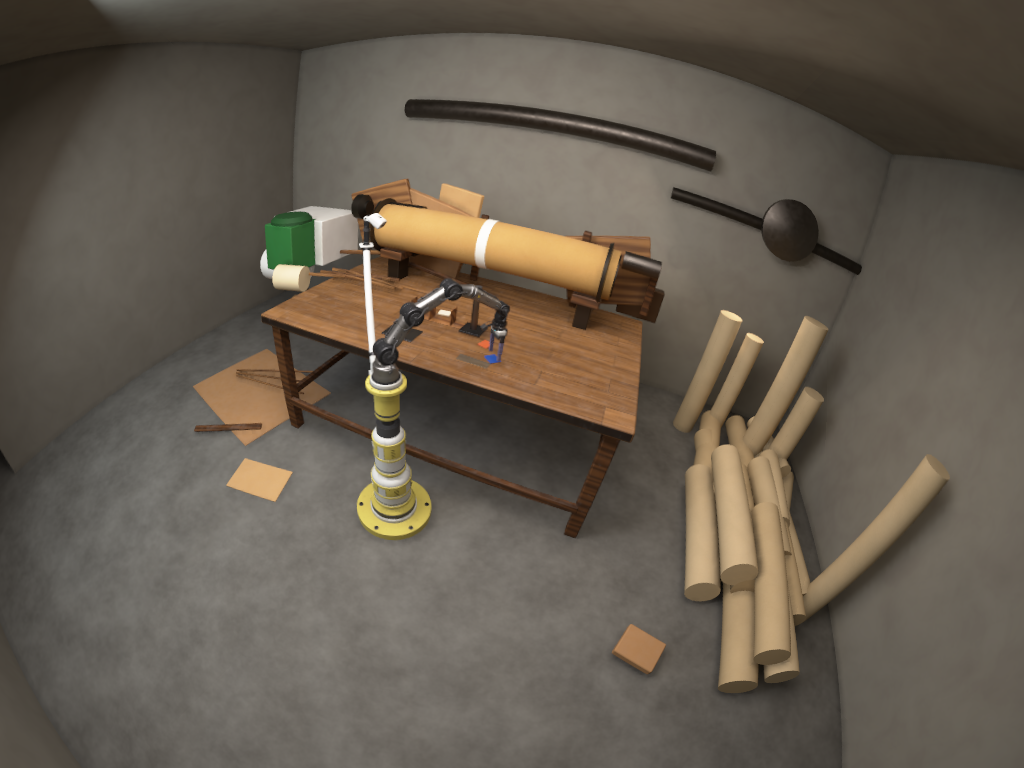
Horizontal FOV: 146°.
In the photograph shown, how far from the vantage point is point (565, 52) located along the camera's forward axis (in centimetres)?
238.9

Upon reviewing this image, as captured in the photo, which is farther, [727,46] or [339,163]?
[339,163]

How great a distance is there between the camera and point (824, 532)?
2146mm

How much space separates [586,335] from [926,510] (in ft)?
7.528

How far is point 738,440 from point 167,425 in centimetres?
439.8

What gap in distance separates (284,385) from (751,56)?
362.7 centimetres

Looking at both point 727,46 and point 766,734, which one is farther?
point 727,46

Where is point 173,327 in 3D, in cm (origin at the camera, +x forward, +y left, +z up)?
(280.5, 318.0, 53.1)

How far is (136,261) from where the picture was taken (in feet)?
7.206

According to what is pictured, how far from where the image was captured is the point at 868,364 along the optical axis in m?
2.143

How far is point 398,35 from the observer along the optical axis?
2.568m

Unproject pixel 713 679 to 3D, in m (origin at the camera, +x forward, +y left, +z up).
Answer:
(1.442, -1.005, -1.474)

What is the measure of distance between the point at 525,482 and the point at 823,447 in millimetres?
2423

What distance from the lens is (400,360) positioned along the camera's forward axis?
1814 mm

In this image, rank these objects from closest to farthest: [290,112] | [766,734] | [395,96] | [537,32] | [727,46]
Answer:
1. [766,734]
2. [727,46]
3. [537,32]
4. [395,96]
5. [290,112]

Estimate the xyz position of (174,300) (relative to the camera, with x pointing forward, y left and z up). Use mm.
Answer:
(2733, 3119, 772)

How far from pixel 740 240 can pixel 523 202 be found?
72.48 inches

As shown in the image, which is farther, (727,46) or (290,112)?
(290,112)

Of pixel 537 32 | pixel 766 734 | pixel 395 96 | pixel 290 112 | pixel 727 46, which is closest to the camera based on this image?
pixel 766 734

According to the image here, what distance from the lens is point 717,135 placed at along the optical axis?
238.9 cm

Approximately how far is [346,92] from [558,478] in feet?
13.164

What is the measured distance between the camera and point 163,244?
2416 mm

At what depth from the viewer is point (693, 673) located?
4.851 feet
